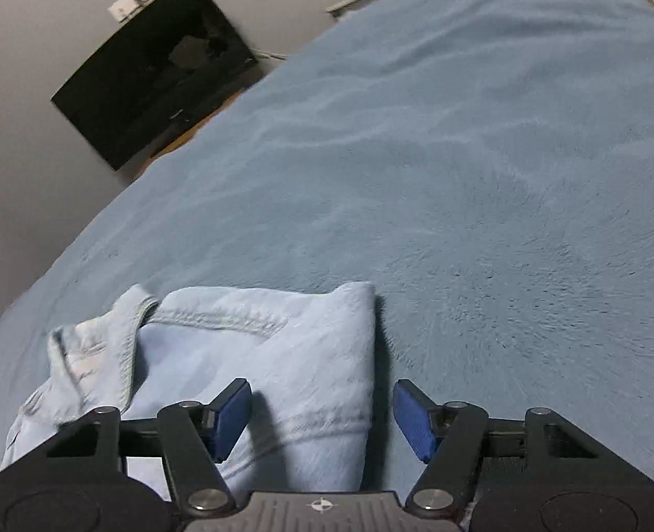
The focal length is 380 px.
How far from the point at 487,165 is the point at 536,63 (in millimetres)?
150

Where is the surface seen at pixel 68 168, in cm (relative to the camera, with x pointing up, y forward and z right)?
(49.6, 153.9, -124.0)

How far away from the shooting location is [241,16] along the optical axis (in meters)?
1.258

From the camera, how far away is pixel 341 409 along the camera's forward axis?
0.144 meters

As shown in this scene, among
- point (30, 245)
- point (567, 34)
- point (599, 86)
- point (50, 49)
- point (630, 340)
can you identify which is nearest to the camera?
point (630, 340)

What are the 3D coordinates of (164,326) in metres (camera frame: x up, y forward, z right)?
(-0.048, 0.299, -0.134)

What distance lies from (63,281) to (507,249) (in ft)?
2.325

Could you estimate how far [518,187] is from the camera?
217 mm

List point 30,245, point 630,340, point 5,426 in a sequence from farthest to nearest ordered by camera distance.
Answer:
point 30,245 → point 5,426 → point 630,340

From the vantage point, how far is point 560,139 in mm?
224

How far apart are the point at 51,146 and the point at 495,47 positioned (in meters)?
1.894

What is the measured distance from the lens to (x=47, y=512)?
4.1 cm

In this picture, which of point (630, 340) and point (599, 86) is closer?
point (630, 340)

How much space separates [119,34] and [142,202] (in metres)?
1.044

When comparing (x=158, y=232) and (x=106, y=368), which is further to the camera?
(x=158, y=232)

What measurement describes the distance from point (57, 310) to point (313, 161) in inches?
19.13

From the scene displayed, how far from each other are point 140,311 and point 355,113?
29.2 cm

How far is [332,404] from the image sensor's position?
14.6cm

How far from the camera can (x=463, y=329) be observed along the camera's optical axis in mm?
180

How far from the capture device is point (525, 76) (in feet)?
0.934

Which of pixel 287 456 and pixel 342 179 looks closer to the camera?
pixel 287 456

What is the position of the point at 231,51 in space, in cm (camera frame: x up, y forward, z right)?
(79.4, 124.6, -34.1)

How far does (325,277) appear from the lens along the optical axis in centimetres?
26.0
